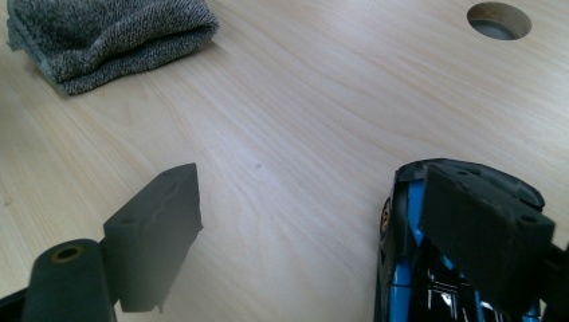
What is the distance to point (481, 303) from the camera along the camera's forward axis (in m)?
0.120

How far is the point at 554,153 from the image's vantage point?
7.22 inches

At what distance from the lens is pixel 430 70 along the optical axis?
0.726ft

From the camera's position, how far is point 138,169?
0.193 metres

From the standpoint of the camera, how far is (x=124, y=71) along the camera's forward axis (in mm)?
229

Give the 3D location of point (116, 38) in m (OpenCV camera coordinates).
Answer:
(-0.122, -0.089, 0.211)

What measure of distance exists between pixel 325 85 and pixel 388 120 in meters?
0.053

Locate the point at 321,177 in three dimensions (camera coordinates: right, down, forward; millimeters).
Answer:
(23, 11, 184)

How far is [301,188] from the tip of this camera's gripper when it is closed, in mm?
69

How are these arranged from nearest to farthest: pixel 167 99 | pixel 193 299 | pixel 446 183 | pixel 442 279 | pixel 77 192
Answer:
pixel 446 183 < pixel 442 279 < pixel 193 299 < pixel 77 192 < pixel 167 99

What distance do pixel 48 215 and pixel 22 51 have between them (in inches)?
6.80

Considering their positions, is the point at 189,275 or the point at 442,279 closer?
the point at 442,279

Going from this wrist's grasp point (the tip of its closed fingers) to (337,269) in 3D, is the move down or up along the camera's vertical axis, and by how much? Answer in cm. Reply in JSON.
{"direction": "down", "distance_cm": 5.2}

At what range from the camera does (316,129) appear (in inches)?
7.92

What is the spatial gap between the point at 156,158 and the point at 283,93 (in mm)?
101

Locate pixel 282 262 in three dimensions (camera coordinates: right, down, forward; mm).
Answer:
(-1, 56, 161)

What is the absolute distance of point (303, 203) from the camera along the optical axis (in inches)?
6.94

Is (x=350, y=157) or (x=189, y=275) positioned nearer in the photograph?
(x=189, y=275)

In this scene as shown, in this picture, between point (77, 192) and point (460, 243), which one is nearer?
point (460, 243)

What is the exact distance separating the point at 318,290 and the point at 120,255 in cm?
11.5

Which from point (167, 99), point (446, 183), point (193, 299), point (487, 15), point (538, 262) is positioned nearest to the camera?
point (538, 262)

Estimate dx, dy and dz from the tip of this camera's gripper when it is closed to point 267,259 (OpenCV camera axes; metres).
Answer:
(-0.018, 0.048, 0.049)

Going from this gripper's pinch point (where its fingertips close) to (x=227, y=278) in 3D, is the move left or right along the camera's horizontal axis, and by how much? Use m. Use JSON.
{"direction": "left", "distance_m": 0.040}

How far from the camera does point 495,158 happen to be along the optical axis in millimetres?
184

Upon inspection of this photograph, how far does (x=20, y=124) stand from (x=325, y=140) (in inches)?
8.92

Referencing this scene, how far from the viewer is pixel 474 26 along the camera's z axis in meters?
0.254

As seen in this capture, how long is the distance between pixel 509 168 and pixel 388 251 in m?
0.105
